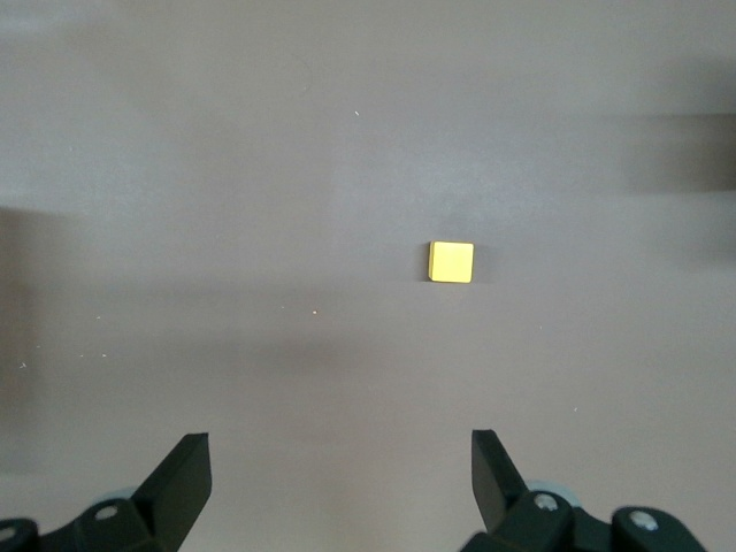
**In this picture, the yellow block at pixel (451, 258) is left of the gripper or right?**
Right.

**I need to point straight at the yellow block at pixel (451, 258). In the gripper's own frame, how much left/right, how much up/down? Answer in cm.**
11.6 cm right and 3.8 cm up.

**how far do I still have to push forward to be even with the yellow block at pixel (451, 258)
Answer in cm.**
40.4 cm.

